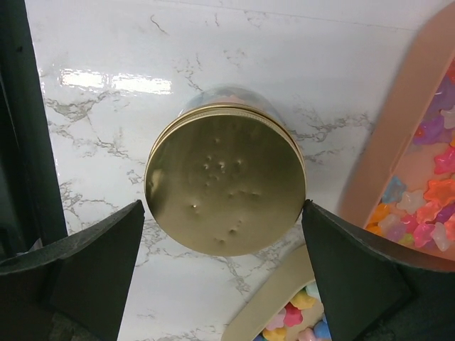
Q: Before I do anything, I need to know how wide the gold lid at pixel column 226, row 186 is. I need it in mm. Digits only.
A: 79
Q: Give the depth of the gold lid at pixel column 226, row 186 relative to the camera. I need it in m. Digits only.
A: 0.139
